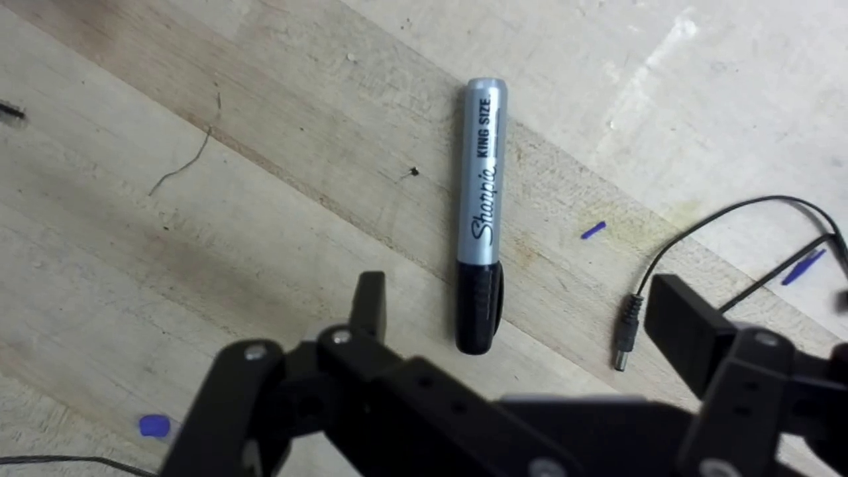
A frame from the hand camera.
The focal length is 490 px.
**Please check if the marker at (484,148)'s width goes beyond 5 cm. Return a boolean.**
false

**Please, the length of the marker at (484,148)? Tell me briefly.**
It's about 13.8 cm long.

